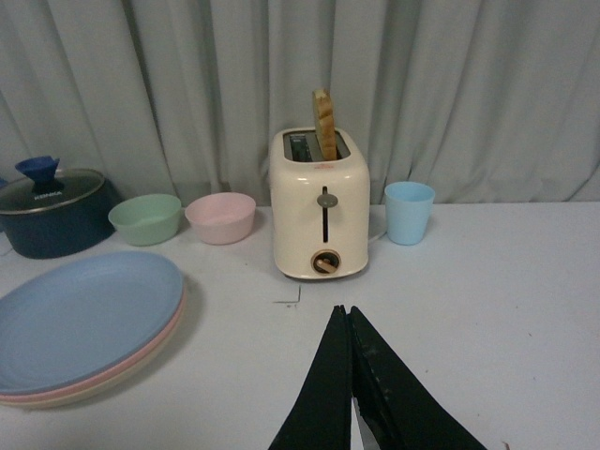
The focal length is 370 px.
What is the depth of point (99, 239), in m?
0.629
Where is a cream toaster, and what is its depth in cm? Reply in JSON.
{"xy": [320, 196], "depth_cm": 43.8}
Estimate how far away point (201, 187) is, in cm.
69.2
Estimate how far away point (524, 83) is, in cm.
56.8
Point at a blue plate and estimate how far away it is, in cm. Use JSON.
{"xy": [76, 321], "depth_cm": 45.9}
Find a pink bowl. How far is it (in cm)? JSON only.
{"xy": [232, 211], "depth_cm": 66.8}
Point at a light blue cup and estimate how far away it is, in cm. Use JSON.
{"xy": [407, 229], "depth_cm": 57.7}
